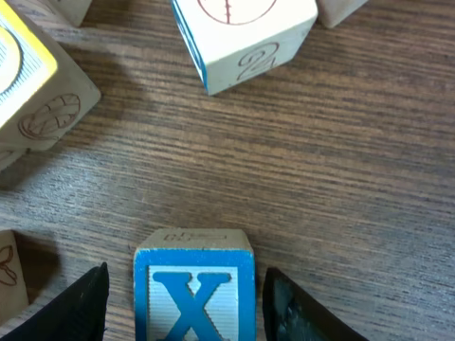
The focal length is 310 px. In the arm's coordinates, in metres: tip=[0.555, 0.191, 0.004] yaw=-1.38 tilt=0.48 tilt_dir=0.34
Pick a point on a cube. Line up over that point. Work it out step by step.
Cube: at (193, 261)
Going straight down, the gripper lands at: (185, 282)
Gap right in the image ≈ 0.003 m
Gap up in the image ≈ 0.012 m
Image right, in the arm's axes = (cos(yaw), sin(yaw)) = (cos(-1.38), sin(-1.38)) = (0.190, -0.982)
Image up, in the arm's axes = (-sin(yaw), cos(yaw)) = (0.982, 0.190)
Move = gap right × image right + gap up × image up = 0.003 × (0.190, -0.982) + 0.012 × (0.982, 0.190) = (0.012, -0.001) m
Target = tip + move = (0.555, 0.191) + (0.012, -0.001) = (0.567, 0.190) m
Distance to move = √(0.012² + (-0.001)²) = 0.012 m
Lined up to begin with (within 0.02 m)? 0.012 < 0.02, so yes
